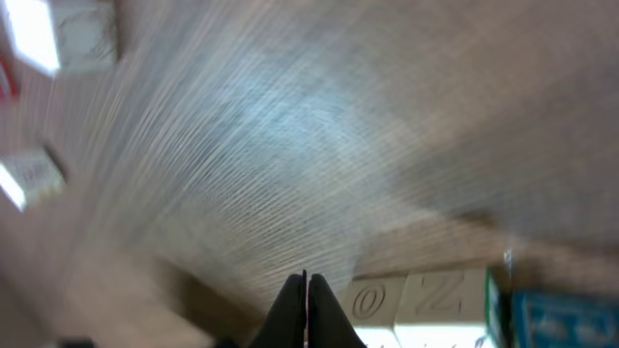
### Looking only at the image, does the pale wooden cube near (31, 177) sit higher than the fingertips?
Yes.

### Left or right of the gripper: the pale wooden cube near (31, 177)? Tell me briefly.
From what I can see, left.

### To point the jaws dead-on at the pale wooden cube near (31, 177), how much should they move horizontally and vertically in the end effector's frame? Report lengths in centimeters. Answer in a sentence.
It's 21.1 cm to the left and 3.0 cm down in the gripper's frame.

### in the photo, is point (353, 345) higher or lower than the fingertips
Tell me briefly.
In the photo, point (353, 345) appears lower than the fingertips.

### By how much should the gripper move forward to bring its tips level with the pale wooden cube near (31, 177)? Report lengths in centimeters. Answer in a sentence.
I'd say 14.1 cm.

